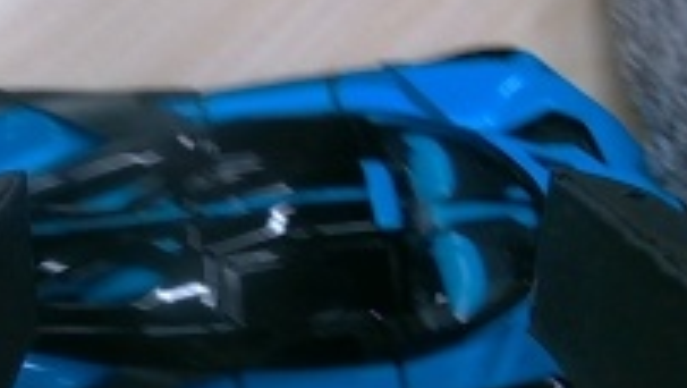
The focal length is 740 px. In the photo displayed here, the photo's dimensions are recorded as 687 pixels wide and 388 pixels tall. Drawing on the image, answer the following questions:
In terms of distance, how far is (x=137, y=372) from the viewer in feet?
0.356

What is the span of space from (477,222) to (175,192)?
5.0 centimetres

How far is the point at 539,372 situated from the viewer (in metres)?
0.126

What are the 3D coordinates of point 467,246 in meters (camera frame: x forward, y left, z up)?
(0.125, -0.019, -0.008)

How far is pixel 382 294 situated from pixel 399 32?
84 millimetres

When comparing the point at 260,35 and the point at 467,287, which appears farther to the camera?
the point at 260,35

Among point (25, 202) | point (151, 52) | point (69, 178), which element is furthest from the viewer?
point (151, 52)

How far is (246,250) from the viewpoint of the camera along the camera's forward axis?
114 mm

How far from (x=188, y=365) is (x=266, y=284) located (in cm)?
1.7

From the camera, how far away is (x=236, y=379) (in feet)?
0.367

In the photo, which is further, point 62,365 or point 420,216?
point 420,216

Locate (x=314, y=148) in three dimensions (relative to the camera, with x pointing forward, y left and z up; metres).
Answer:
(0.124, 0.005, 0.008)

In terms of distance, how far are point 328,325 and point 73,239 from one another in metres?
0.041

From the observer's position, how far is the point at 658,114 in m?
0.172

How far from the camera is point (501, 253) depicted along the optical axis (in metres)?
0.127

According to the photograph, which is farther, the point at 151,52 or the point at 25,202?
the point at 151,52

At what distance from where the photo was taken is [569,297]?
9.5 cm

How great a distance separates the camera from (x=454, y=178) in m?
0.130

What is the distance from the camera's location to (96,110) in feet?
0.402

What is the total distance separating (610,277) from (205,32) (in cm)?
11.6

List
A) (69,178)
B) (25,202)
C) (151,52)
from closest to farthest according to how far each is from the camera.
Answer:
(25,202)
(69,178)
(151,52)

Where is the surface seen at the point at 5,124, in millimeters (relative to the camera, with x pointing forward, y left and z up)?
(118, 58, 12)
